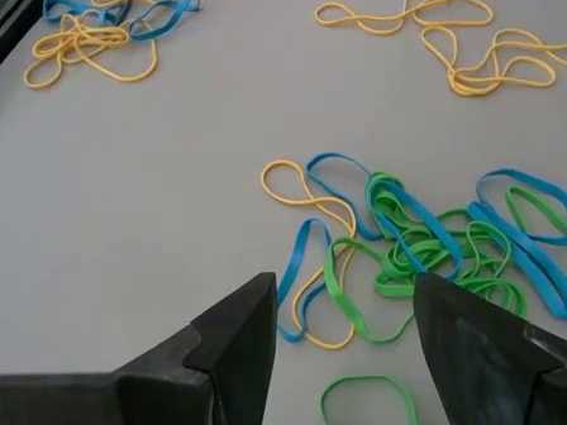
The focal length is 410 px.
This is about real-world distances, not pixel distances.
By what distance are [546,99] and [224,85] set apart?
24.9cm

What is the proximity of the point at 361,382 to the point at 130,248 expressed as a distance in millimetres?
161

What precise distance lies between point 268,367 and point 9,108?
347mm

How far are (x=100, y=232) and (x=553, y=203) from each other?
294 millimetres

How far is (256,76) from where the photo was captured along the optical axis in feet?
1.10

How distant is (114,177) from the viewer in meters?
0.29

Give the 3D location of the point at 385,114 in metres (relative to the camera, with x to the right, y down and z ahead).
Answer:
(0.077, -0.073, 0.304)

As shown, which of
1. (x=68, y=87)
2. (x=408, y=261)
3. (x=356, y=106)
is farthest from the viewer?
(x=68, y=87)

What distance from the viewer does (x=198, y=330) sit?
0.07 metres

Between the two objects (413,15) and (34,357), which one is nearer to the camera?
(34,357)

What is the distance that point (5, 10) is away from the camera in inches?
14.97

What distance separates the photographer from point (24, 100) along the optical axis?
1.122 feet

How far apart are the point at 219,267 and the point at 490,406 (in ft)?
0.65

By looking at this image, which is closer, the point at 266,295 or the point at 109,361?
the point at 266,295

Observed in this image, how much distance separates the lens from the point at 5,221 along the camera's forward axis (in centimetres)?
28.3

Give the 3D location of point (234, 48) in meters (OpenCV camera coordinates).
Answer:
(-0.041, -0.140, 0.356)

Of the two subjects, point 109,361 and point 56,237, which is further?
point 56,237

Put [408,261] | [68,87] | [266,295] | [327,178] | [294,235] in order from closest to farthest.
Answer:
[266,295] < [408,261] < [294,235] < [327,178] < [68,87]

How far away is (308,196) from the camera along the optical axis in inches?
10.73

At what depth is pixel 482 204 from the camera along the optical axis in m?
0.25

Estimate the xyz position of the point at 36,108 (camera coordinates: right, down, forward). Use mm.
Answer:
(-196, -83, 337)

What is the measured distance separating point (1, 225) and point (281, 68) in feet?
0.76

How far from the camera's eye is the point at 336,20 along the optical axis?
36.3 cm
